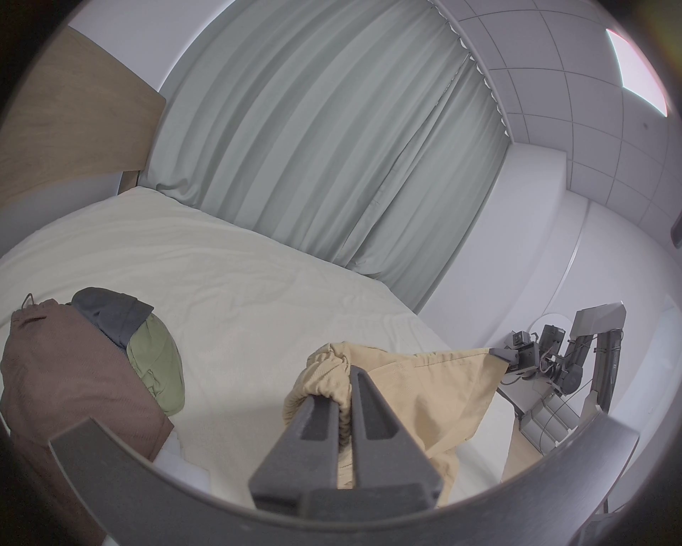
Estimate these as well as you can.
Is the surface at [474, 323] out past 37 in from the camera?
Yes.
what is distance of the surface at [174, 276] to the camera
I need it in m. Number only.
0.365
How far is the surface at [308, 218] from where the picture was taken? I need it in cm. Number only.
117.5
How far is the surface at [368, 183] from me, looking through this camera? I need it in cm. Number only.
122.9
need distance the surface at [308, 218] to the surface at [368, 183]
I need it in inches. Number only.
19.6
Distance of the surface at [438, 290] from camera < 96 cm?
No.
